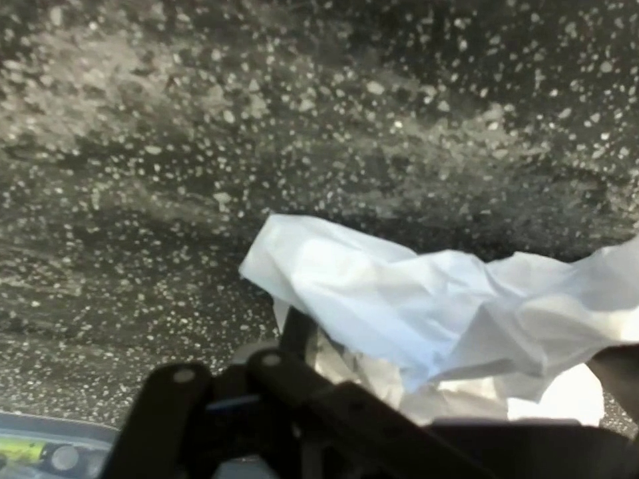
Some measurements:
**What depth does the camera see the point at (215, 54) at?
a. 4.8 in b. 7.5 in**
a. 4.8 in

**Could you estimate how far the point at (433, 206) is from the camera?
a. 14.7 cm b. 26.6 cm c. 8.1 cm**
a. 14.7 cm

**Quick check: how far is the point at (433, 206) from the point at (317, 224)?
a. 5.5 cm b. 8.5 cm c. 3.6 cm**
c. 3.6 cm

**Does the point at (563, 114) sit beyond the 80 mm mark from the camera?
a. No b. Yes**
b. Yes

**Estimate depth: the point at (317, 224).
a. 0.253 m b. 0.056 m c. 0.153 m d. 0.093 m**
c. 0.153 m

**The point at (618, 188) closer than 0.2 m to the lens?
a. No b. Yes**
b. Yes

